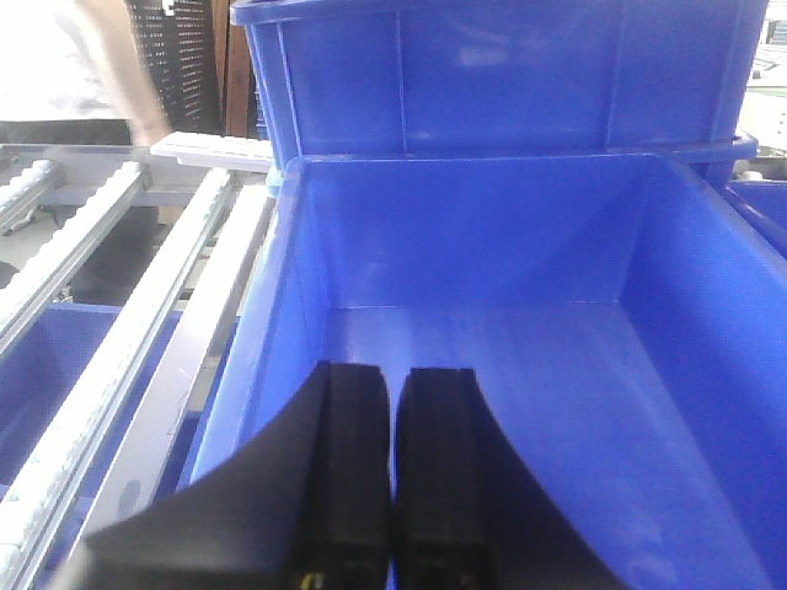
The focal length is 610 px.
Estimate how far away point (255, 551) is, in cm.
6.4
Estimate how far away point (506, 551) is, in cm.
7.0
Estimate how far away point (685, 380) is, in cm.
49.8
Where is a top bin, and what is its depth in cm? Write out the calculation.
Position in the image: (362, 76)
Opposite edges: (260, 82), (745, 82)
Apparent span = 745 - 260 = 485 px
Physical span ≈ 43.2 cm
Depth = focal length × physical span / apparent span = 610 × 43.2 / 485 = 54.3 cm
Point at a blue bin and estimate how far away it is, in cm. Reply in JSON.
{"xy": [610, 301], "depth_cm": 62.6}
